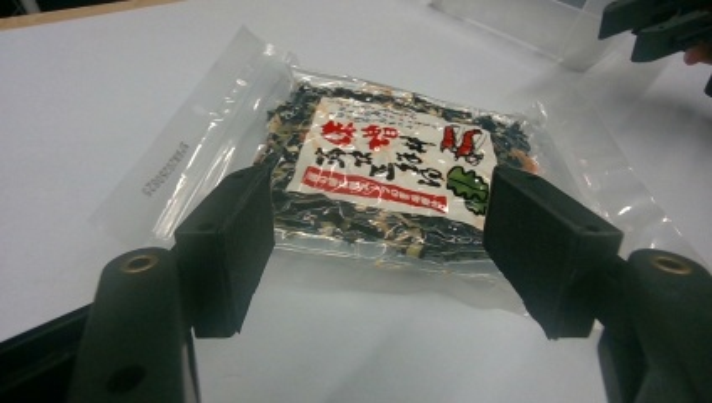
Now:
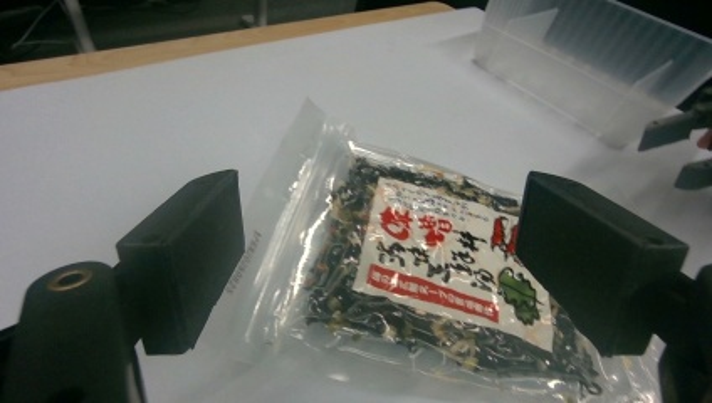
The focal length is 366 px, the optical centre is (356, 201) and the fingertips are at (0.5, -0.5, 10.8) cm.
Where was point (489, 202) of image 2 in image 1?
[440, 113]
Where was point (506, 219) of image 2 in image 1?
[457, 126]
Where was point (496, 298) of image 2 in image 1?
[444, 192]
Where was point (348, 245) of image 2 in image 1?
[284, 153]
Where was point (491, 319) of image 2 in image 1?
[438, 210]
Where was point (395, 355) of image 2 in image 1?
[335, 248]
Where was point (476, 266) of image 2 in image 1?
[423, 165]
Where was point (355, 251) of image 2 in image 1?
[291, 157]
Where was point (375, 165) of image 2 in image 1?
[318, 87]
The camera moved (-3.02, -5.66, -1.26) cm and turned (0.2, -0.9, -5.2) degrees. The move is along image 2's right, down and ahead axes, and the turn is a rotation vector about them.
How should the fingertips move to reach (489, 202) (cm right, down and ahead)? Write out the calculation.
Same point in image 1: (440, 113)
Lens distortion: small
Corrected for the turn = (440, 113) rotated by (-0.2, 0.9, 5.2) degrees = (454, 122)
Parallax in y = 122 - 202 = -80 px
Pixels from centre = 122 - 201 = -79 px
Depth = (focal length × move down - pixels from centre × move ahead) / parallax = (366 × (-5.66) - (-79) × (-1.26)) / (-80) = (-2071.56 - 99.54) / (-80) = -2171.1 / (-80) = 27.1 cm
Right of the camera = (x - centre x) × depth / focal length = (489 - 356) × 27.1 / 366 = 9.8 cm
Down from the camera = (y - centre y) × depth / focal length = (202 - 201) × 27.1 / 366 = 0.1 cm
From the fingertips = (right, down, depth) - fingertips = (9.8, 0.1, 27.1) - (0.5, -0.5, 10.8) = (9.3, 0.6, 16.3) cm
Between the fingers? no
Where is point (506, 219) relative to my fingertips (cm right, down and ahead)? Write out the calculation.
Same point in image 1: (457, 126)
Lens distortion: small
Corrected for the turn = (457, 126) rotated by (-0.2, 0.9, 5.2) degrees = (470, 137)
Parallax in y = 137 - 219 = -82 px
Pixels from centre = 137 - 201 = -64 px
Depth = (focal length × move down - pixels from centre × move ahead) / parallax = (366 × (-5.66) - (-64) × (-1.26)) / (-82) = (-2071.56 - 80.64) / (-82) = -2152.2 / (-82) = 26.2 cm
Right of the camera = (x - centre x) × depth / focal length = (506 - 356) × 26.2 / 366 = 10.7 cm
Down from the camera = (y - centre y) × depth / focal length = (219 - 201) × 26.2 / 366 = 1.3 cm
From the fingertips = (right, down, depth) - fingertips = (10.7, 1.3, 26.2) - (0.5, -0.5, 10.8) = (10.2, 1.8, 15.4) cm
Between the fingers? no
